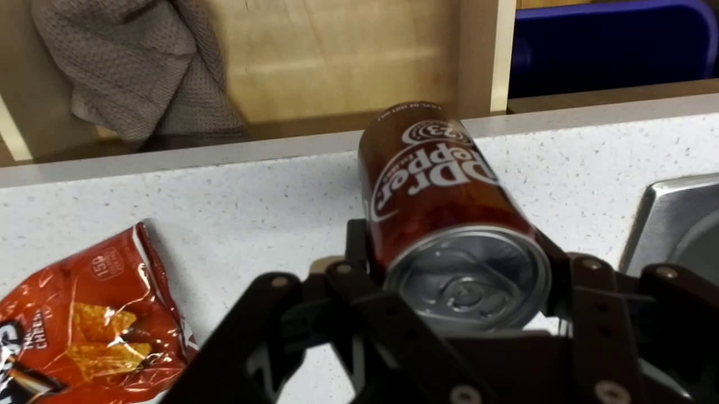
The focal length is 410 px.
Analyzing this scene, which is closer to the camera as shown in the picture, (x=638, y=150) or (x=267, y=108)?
(x=638, y=150)

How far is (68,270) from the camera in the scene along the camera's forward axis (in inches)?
9.96

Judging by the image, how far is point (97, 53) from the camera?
0.32 m

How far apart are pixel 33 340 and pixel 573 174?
1.146 ft

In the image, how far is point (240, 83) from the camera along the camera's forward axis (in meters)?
0.37

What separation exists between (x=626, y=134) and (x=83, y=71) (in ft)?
1.28

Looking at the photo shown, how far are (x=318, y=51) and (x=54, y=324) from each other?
27.7cm

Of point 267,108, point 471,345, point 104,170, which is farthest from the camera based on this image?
point 267,108

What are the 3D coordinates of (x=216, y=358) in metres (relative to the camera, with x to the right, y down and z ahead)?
(-0.031, 0.034, 0.088)

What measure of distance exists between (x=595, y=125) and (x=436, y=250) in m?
0.19

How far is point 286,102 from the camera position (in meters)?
0.38

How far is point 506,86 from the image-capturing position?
0.989 feet

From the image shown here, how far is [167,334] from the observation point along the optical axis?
0.26 metres

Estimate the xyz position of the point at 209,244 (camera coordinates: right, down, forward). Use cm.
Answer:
(-10.1, 2.8, 27.2)

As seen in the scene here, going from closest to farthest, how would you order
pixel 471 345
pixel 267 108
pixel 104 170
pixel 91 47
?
pixel 471 345, pixel 104 170, pixel 91 47, pixel 267 108

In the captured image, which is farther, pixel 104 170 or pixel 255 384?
pixel 104 170

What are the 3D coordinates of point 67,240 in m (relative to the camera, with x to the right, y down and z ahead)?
(-0.188, 0.025, 0.262)

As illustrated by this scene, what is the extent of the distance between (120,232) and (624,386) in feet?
0.91

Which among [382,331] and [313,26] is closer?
[382,331]

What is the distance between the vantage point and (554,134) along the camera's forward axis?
255 mm

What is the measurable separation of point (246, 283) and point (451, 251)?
0.20 m

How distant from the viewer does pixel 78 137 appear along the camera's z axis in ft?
1.12

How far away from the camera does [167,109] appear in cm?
35.4
